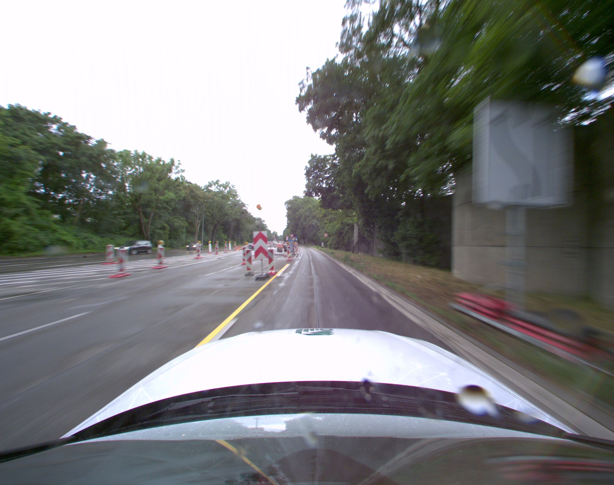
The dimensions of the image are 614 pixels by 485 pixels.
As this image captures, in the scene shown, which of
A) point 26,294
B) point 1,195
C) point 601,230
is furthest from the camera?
point 1,195

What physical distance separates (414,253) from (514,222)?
21.3 feet

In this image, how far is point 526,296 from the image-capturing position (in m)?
5.53

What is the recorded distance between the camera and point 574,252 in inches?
226

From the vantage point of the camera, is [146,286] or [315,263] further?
[315,263]

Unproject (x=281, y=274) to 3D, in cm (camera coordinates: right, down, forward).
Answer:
(-148, 161, 1135)

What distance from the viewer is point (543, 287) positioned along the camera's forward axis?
19.8 ft

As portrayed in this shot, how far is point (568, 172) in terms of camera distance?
5.80 meters

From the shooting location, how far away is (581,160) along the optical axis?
5678mm

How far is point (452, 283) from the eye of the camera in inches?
280

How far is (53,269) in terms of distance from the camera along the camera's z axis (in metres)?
12.1

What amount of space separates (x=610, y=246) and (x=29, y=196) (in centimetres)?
3743

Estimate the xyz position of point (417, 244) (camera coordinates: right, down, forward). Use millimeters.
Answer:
(5993, 191, 12909)

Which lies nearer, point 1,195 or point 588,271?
point 588,271

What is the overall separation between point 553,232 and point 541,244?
388 mm

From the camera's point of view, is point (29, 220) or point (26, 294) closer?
point (26, 294)

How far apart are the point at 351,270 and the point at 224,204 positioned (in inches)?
1953

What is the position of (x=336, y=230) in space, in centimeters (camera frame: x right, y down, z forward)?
(467, -201, 4284)

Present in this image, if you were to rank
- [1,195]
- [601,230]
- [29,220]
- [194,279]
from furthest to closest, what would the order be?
1. [29,220]
2. [1,195]
3. [194,279]
4. [601,230]

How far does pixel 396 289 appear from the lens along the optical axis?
640 cm

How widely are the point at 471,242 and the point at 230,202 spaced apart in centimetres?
6015

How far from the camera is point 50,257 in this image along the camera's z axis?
2036cm

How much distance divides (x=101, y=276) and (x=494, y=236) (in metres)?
15.5
